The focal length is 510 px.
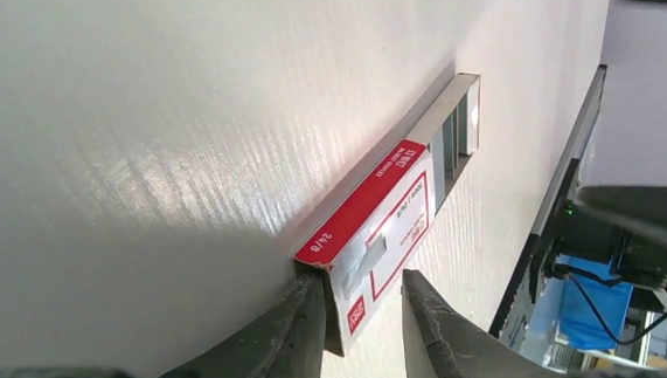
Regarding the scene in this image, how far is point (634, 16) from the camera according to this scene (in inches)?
26.86

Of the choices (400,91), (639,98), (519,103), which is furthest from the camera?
(639,98)

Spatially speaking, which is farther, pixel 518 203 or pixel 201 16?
pixel 518 203

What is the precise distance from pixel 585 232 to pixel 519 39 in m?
0.331

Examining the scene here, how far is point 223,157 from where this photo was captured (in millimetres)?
113

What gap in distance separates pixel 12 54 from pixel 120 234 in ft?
0.112

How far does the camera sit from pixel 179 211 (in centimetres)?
10.5

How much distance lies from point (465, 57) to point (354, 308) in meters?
0.132

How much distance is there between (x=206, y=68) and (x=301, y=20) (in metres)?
0.033

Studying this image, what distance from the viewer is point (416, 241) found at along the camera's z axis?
190mm

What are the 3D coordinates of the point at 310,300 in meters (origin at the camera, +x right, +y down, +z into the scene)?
(-0.006, 0.027, 0.122)

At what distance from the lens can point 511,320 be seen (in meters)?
0.466

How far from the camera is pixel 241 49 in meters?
0.111

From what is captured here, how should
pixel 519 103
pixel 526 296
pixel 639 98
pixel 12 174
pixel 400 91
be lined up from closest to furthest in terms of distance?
pixel 12 174 → pixel 400 91 → pixel 519 103 → pixel 526 296 → pixel 639 98

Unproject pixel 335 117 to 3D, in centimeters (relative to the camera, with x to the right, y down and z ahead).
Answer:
(0.1, -2.0, 14.7)

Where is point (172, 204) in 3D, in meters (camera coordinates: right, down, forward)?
(-0.032, 0.003, 0.103)

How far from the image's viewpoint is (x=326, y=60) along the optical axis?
13.8 centimetres

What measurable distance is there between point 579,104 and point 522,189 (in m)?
0.283

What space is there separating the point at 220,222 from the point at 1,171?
0.047 meters

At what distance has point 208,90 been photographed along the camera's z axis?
0.106 meters

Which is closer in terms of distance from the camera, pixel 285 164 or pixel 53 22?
pixel 53 22

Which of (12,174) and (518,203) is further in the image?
(518,203)

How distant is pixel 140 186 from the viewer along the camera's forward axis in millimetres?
96
